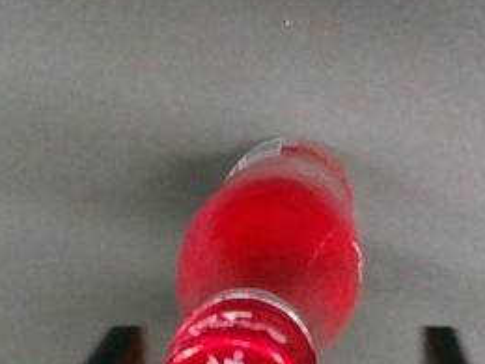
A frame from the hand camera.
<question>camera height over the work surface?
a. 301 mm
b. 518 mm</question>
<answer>a</answer>
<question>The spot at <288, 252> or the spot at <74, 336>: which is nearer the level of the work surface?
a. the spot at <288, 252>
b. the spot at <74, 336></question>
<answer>b</answer>
